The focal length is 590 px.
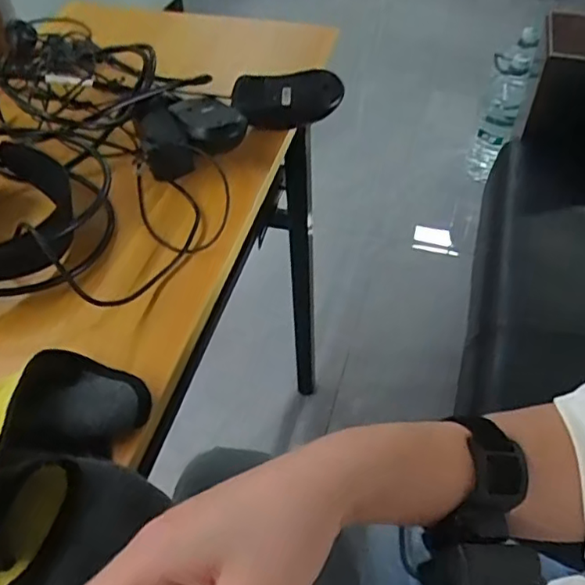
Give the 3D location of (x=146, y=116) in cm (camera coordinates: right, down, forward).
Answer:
(-13.7, -16.5, 55.1)

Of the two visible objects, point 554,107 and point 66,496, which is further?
point 554,107

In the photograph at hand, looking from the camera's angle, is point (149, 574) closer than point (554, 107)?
Yes

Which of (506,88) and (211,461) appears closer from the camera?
(211,461)

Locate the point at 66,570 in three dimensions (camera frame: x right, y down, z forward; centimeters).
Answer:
(-12.3, 15.2, 32.0)

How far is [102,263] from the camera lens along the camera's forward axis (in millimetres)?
503

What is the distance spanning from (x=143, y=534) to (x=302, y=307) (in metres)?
0.761

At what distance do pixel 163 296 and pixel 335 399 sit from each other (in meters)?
0.779

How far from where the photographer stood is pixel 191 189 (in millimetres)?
545

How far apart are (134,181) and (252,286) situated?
62.8cm

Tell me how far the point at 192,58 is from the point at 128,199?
0.437 m

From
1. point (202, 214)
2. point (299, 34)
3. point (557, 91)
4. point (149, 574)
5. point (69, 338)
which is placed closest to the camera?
point (149, 574)

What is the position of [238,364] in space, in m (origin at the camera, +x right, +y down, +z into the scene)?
(-0.111, 0.148, 1.212)

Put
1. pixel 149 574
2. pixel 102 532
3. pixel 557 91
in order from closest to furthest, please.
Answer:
pixel 149 574 < pixel 102 532 < pixel 557 91

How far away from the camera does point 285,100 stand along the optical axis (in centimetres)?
59.5

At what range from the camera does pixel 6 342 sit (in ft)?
1.537

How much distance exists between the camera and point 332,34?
31.30 inches

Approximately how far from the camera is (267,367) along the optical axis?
48.00 inches

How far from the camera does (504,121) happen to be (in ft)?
5.659

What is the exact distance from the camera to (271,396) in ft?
4.036

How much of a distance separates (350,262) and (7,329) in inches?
38.98

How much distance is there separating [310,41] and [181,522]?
0.711 meters

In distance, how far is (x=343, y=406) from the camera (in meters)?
1.189
